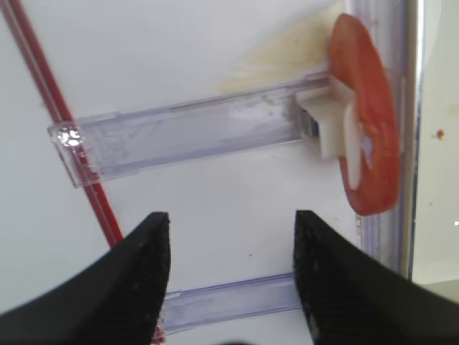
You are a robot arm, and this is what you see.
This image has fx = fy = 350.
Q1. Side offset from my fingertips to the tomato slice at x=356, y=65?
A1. Right 0.049 m.

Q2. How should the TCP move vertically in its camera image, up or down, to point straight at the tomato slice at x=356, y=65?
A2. Up.

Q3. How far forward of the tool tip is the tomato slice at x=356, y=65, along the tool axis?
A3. 0.040 m.

